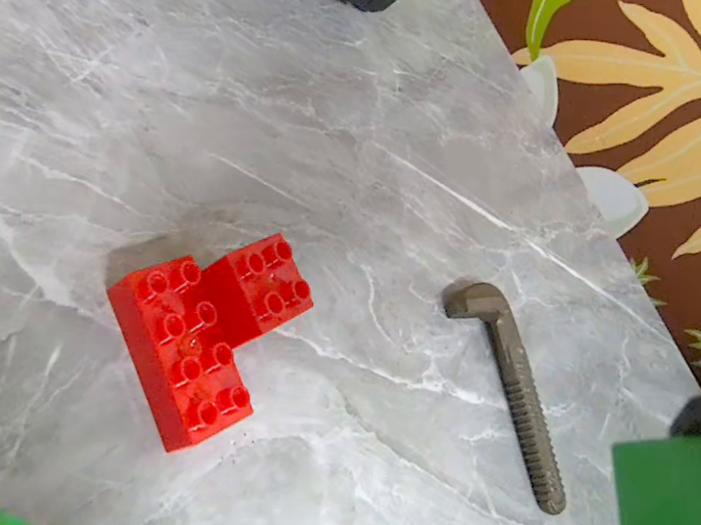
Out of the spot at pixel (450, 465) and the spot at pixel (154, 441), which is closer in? the spot at pixel (154, 441)
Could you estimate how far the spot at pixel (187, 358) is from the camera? 240 mm
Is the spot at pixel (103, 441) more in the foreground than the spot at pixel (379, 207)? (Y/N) Y
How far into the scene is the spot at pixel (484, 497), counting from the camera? 370 mm
